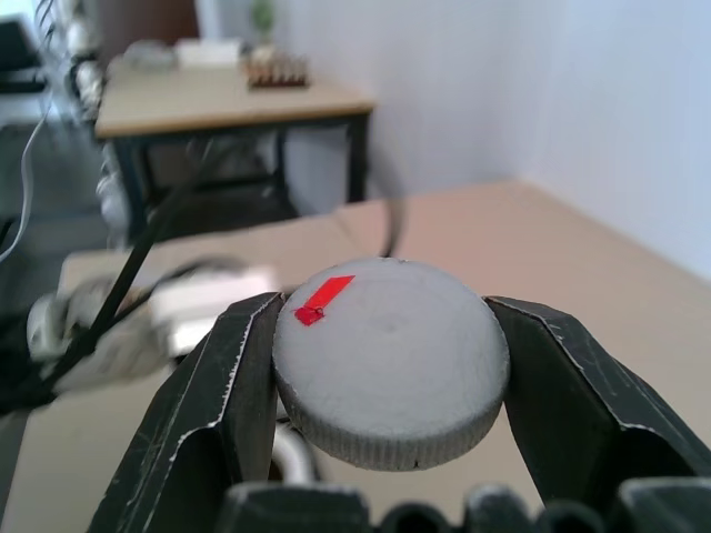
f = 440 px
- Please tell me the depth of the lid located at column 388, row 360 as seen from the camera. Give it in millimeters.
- 84 mm.
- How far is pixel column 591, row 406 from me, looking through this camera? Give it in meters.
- 0.063 m.
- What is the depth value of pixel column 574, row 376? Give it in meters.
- 0.066 m.
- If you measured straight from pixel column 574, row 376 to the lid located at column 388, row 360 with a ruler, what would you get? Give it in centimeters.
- 3.2 cm.
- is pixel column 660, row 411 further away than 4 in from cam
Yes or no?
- No.
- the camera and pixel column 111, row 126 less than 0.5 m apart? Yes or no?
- No.
